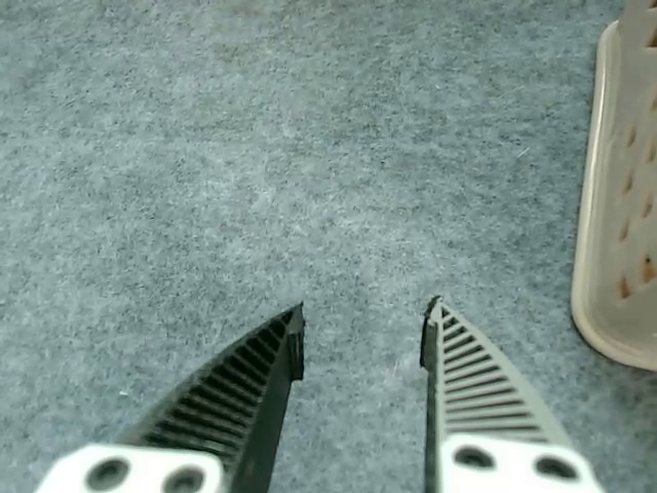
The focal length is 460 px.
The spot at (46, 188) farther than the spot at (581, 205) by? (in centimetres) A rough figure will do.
~5 centimetres

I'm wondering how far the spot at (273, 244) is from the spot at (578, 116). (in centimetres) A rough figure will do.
~13 centimetres

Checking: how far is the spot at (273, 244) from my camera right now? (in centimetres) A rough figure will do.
~18 centimetres

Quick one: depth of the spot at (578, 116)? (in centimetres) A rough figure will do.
~18 centimetres

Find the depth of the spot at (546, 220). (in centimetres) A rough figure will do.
~17 centimetres

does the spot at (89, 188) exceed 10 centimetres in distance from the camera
yes

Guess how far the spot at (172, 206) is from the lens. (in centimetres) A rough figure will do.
~20 centimetres

